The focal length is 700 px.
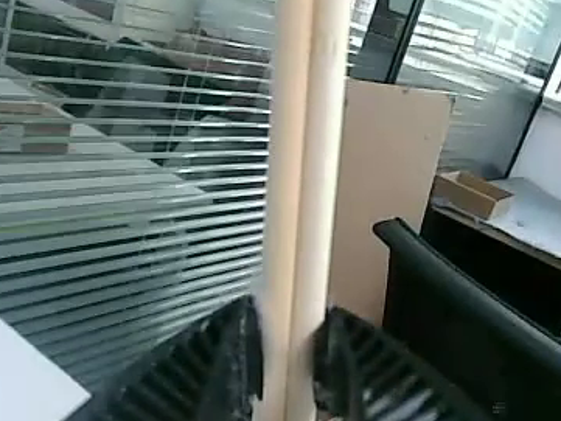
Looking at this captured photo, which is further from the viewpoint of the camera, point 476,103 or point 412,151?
point 476,103

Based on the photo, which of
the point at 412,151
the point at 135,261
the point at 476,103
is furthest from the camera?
the point at 476,103

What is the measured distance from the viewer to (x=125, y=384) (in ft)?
0.345

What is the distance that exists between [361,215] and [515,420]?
70.5 centimetres

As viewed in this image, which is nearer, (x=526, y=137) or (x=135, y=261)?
(x=135, y=261)

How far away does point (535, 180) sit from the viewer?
2.020 meters

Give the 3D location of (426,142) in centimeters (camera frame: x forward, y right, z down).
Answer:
(138.2, 29.1, -13.7)

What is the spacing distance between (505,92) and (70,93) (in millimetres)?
1285

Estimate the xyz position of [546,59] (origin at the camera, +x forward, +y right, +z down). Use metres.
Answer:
(1.948, 0.752, -0.427)

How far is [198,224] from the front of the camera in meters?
1.120

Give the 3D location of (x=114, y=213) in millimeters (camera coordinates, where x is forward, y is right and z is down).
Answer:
(976, -228, 4)

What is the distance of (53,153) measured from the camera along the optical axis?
0.868 meters

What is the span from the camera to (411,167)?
1361 millimetres

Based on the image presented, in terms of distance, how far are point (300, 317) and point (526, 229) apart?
5.042 feet

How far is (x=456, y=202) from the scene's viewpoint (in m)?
1.624

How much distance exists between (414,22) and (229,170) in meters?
0.490

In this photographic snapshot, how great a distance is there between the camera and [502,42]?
1685 millimetres

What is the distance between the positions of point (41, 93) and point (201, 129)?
277 mm

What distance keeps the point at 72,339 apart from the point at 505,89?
129.6cm

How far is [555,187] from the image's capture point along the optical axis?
78.36 inches

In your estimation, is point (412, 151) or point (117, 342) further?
point (412, 151)

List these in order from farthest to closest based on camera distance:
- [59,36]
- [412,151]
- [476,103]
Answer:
[476,103]
[412,151]
[59,36]

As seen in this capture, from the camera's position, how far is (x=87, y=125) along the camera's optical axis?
89.7cm
